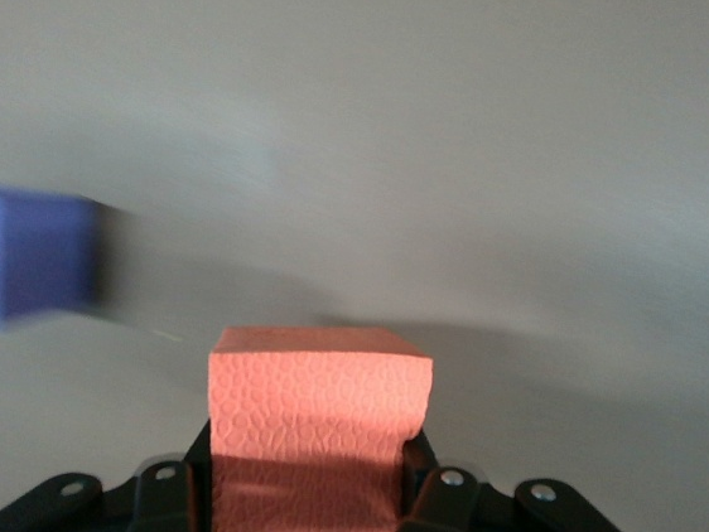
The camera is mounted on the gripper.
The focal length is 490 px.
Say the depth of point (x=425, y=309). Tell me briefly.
Close to 22.7 centimeters.
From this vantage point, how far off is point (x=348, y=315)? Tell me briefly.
23.4 centimeters.
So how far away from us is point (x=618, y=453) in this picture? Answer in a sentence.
Point (x=618, y=453) sits about 22.0 centimeters away.
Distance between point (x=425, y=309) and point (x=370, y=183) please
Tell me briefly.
Roughly 6.4 centimeters in a straight line.
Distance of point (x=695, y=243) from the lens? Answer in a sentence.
I'd estimate 20.5 centimeters.
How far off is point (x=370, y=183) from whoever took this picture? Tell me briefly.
About 22.5 centimeters.
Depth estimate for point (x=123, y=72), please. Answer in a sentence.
That's 23.8 centimeters.
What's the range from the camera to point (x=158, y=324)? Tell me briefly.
Looks like 25.2 centimeters.
